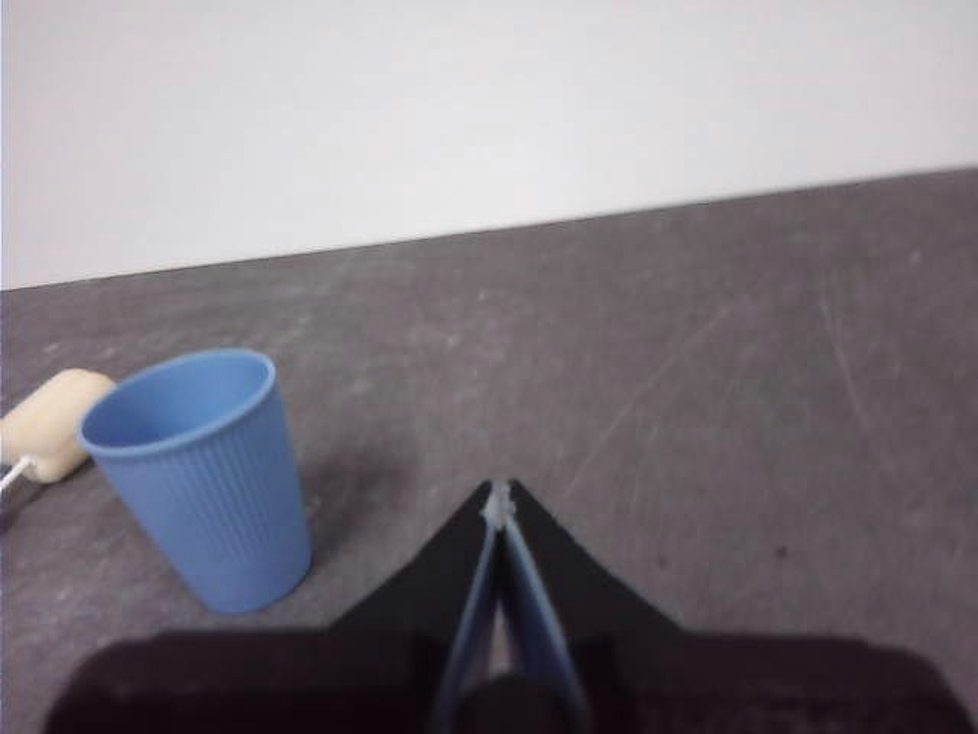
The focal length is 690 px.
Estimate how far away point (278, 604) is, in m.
0.324
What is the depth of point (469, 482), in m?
0.383
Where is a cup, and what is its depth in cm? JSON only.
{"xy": [188, 439], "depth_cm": 26.3}
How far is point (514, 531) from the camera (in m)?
0.107
